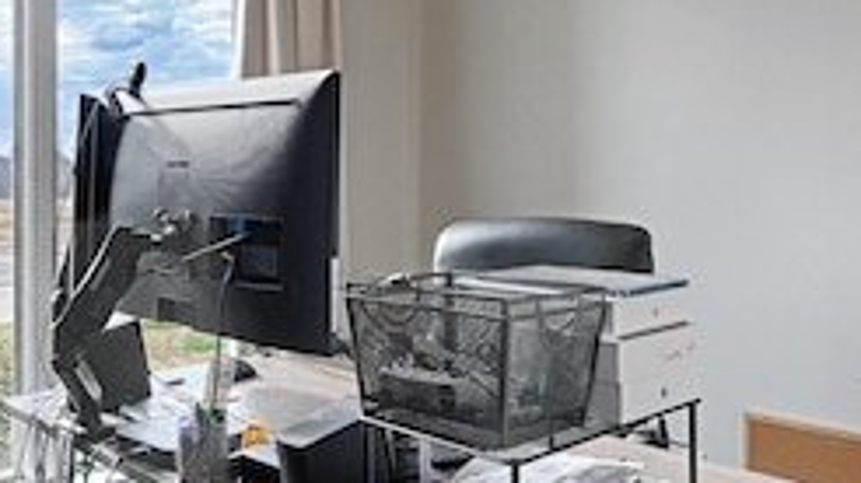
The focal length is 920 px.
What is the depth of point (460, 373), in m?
1.09
